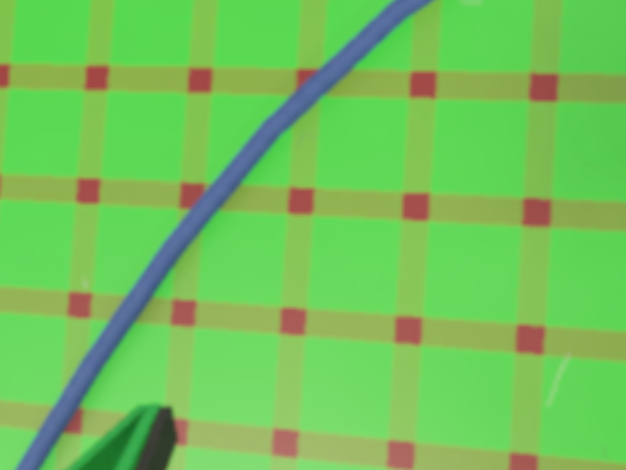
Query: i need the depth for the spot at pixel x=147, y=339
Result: ~22.3cm
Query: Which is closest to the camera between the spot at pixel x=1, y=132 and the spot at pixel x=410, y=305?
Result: the spot at pixel x=410, y=305
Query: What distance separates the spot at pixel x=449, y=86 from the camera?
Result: ~19.9cm
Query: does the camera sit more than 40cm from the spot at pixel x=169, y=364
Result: no
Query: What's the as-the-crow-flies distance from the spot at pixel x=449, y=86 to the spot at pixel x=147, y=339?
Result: ~8.2cm
